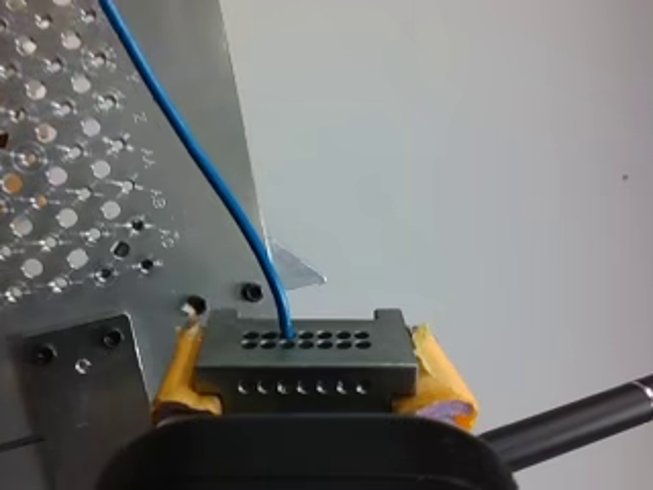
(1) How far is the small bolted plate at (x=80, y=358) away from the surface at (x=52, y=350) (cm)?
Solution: approximately 1.4 cm
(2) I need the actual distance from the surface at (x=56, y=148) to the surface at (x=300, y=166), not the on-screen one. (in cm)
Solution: approximately 13.0 cm
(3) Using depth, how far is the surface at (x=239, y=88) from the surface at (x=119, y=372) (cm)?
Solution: approximately 16.2 cm
